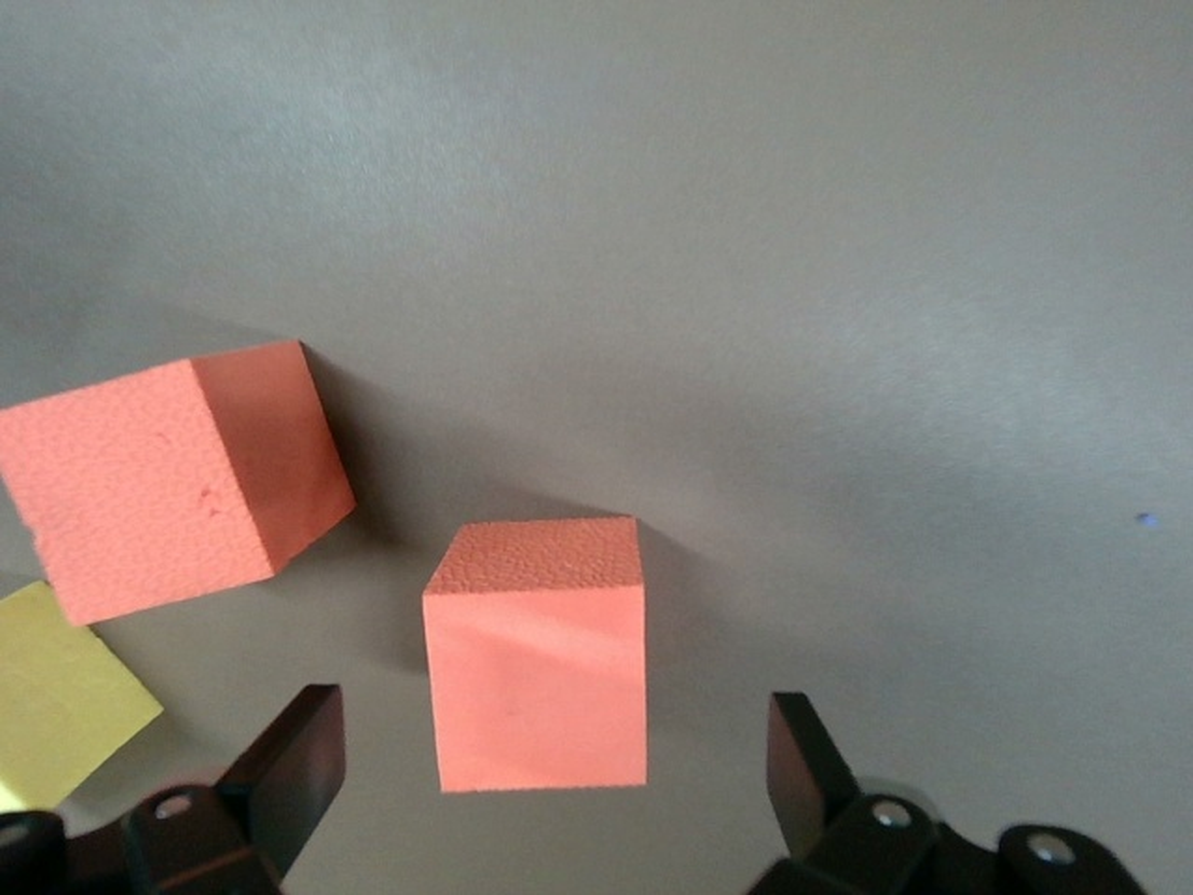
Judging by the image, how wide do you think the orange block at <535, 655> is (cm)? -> For the orange block at <535, 655>, the width is 5.9 cm.
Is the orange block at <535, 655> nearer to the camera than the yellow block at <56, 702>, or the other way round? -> Measured from the camera, the closer of the yellow block at <56, 702> and the orange block at <535, 655> is the orange block.
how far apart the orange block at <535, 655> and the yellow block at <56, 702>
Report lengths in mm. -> The segment joining the orange block at <535, 655> and the yellow block at <56, 702> has a length of 168 mm.
